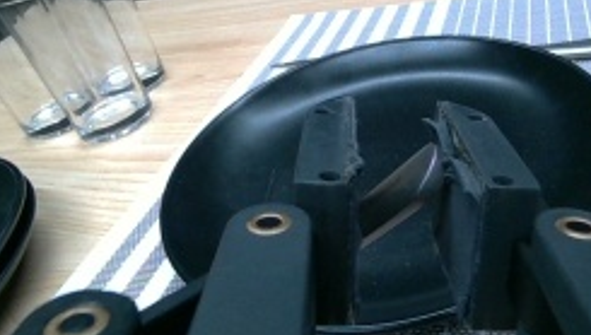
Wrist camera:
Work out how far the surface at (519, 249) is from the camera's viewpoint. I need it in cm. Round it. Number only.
7
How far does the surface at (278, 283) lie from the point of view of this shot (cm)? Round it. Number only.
6
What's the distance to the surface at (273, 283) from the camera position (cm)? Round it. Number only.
6
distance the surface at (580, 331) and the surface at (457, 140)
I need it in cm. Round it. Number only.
4
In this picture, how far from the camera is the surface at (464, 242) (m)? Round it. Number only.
0.08
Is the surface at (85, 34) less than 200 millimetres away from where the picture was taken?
no
